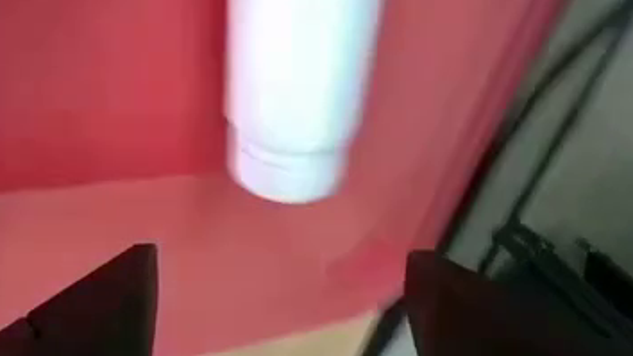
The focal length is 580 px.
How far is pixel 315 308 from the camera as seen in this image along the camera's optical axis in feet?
0.982

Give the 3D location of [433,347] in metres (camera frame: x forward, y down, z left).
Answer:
(0.095, 0.027, -0.018)

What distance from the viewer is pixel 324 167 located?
0.180 m

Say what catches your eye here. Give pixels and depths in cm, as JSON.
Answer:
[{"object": "white bottle", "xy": [299, 63], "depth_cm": 15.3}]

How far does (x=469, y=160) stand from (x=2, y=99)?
0.204 metres

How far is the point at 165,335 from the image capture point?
25.1 centimetres

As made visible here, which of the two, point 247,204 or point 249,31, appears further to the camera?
point 247,204

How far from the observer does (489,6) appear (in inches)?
8.88

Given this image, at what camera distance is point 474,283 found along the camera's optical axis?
0.304 feet

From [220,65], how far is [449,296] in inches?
4.61

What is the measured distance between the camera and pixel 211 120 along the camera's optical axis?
0.628 ft

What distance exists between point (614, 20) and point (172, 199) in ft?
0.561

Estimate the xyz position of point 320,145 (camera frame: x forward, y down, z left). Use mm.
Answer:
(172, -9, -1)

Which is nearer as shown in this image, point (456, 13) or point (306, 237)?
point (456, 13)

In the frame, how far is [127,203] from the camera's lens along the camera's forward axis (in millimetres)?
195

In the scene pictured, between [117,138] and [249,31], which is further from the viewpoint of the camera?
[117,138]

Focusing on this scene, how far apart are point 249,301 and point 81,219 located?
10.0 cm

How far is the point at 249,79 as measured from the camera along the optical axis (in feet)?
0.524
